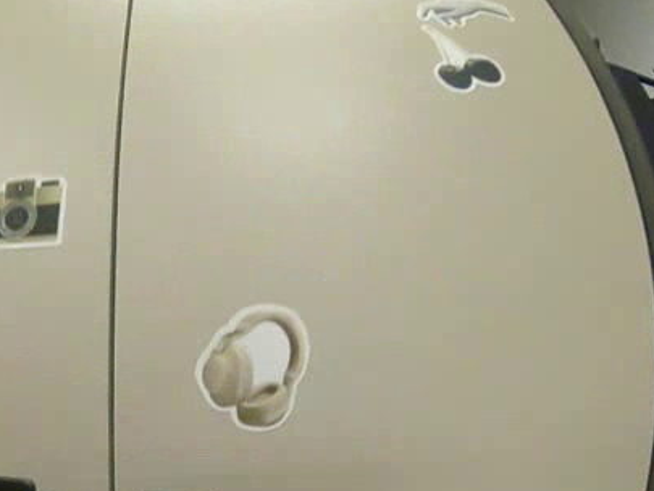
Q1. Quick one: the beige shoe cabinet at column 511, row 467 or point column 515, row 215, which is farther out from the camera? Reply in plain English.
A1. Of point column 515, row 215 and the beige shoe cabinet at column 511, row 467, the one with the larger depth is point column 515, row 215.

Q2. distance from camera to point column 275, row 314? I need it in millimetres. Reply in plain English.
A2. The photo places point column 275, row 314 at a depth of 218 millimeters.

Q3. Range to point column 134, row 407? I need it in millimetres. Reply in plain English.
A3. Seen from the camera, point column 134, row 407 lies at a depth of 197 millimeters.

